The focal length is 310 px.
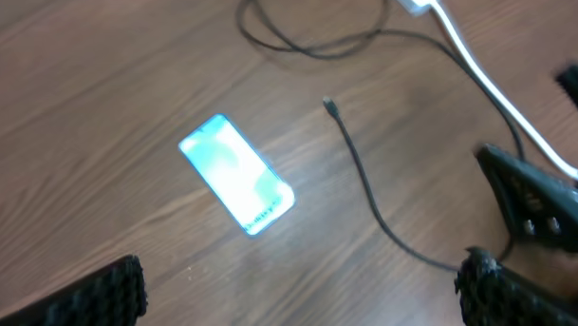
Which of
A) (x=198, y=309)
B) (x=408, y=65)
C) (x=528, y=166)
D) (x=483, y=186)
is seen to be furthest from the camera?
(x=408, y=65)

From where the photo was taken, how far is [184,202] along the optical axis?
0.398 m

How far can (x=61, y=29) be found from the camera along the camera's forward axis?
46.3cm

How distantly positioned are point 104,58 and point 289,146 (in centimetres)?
30.1

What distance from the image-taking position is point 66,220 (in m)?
0.394

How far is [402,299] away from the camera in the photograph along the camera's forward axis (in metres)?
0.367

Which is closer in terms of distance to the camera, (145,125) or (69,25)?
(145,125)

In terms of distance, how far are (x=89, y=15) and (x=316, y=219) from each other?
1.492ft

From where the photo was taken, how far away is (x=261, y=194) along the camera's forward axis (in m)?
0.395

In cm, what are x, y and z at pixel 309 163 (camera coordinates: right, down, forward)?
(2.8, 0.1, 40.8)

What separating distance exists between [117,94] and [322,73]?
0.291 metres

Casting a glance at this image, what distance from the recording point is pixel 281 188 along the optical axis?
39.7cm

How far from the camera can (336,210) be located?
393 millimetres

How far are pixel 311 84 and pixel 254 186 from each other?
16.5 centimetres

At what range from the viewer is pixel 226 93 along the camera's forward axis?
43.4 cm

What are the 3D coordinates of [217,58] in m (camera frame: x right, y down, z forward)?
(-0.103, -0.151, 0.448)

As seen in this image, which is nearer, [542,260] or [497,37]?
[542,260]

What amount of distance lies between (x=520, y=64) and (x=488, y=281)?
49.4 centimetres

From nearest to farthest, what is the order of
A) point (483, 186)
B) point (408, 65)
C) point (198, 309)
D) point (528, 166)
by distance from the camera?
point (528, 166) < point (198, 309) < point (483, 186) < point (408, 65)

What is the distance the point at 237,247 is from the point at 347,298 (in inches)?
5.78

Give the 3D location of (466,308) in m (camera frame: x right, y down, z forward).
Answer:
(0.052, 0.043, 0.089)

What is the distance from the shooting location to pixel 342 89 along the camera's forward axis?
1.422 feet

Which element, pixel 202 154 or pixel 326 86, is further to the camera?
pixel 326 86
